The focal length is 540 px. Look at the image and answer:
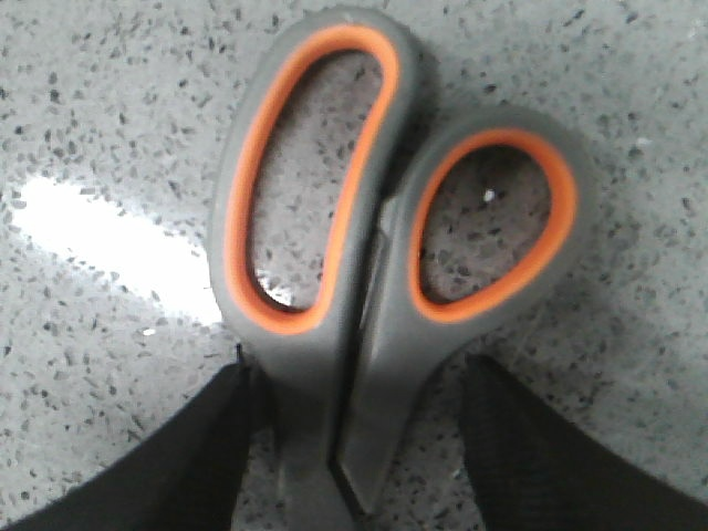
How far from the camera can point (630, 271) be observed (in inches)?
4.93

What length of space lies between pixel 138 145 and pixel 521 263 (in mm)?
87

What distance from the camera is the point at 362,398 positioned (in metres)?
0.117

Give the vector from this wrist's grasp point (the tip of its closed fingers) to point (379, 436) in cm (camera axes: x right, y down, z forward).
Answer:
(0.4, 0.8, 0.1)

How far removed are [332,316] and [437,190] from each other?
0.037 metres

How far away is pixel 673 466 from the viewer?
0.129 meters

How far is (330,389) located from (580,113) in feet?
0.270

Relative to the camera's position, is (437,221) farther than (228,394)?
Yes

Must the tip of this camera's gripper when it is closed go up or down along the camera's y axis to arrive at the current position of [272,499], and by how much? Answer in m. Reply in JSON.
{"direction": "down", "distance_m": 0.025}

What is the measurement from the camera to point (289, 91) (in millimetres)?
113

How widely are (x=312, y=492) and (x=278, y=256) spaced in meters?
0.053

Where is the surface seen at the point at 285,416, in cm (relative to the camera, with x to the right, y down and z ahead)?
(-1.6, 3.5, 11.7)

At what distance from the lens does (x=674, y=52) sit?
0.399 feet

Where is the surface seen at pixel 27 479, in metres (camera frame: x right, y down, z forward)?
(-0.076, 0.052, 0.125)

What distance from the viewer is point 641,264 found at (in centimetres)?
12.5

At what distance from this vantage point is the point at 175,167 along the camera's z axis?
0.120 m

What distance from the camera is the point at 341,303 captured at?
11.3cm

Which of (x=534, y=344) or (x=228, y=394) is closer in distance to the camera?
(x=228, y=394)

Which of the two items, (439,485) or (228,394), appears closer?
(228,394)

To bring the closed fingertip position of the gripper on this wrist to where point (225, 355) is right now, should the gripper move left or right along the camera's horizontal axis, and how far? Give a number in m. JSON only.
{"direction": "left", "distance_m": 0.031}

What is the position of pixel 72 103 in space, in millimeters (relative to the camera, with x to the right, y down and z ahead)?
(-62, -32, 118)

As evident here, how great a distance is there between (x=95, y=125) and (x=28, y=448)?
7.4 cm

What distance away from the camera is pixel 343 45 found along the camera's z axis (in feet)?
0.365

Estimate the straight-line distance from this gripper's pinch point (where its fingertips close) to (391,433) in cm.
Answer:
1.0

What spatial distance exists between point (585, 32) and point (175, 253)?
103mm
